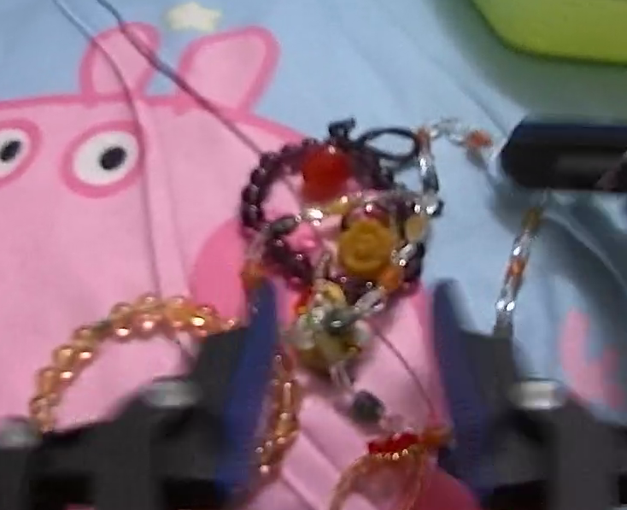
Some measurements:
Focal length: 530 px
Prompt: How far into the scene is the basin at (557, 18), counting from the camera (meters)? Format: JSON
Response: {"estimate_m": 0.191}

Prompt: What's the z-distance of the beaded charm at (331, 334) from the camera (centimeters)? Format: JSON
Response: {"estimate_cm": 12.8}

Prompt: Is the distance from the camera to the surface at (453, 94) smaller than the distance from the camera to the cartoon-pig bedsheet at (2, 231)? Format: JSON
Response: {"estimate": false}

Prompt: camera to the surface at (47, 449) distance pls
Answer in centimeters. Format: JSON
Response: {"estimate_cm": 7.0}

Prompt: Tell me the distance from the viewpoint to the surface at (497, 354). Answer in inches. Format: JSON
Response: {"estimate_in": 3.6}

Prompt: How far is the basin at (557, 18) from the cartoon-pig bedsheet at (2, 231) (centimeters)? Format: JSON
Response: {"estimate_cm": 23.0}

